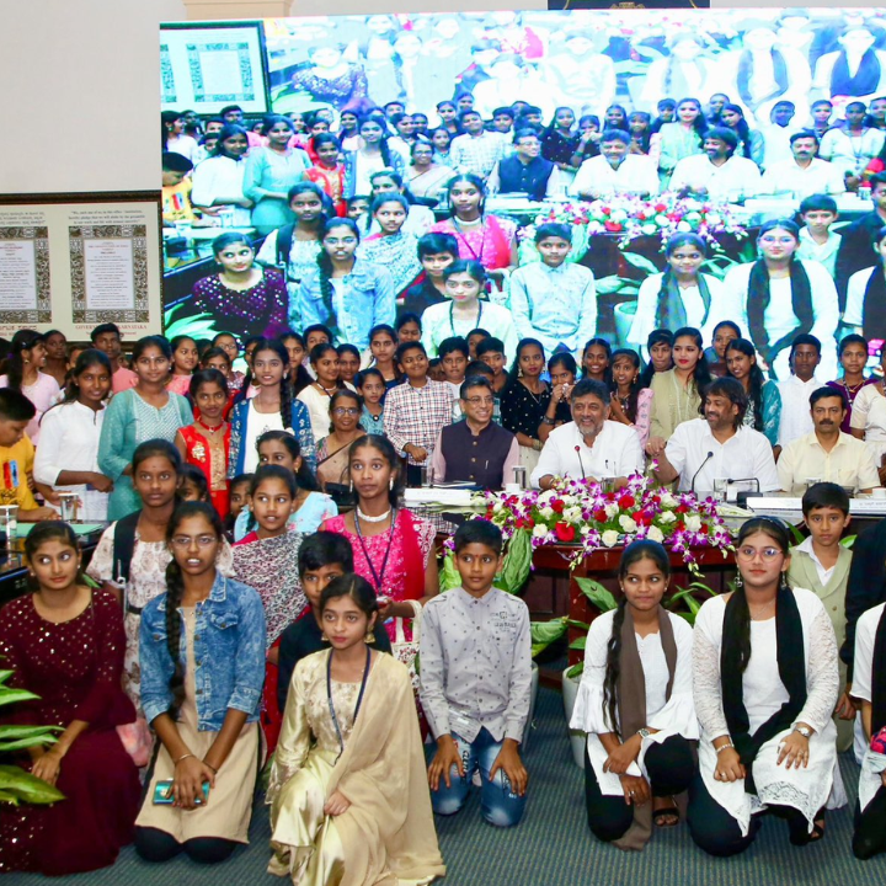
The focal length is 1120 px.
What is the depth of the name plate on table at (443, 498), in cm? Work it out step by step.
Endpoints: (403, 498), (472, 496)
Real span ≈ 29.5 cm
Apparent span = √((472 − 403)² + (498 − 496)²) = 69 px
Depth = focal length × real span / apparent span = 1120 × 29.5 / 69 = 478.8 cm
